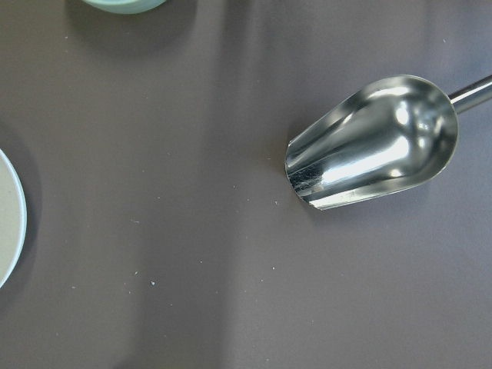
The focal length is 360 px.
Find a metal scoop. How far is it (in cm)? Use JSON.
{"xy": [388, 138], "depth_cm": 30.3}
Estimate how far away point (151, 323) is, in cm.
34.3
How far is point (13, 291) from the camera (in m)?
0.350
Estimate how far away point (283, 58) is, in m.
0.347
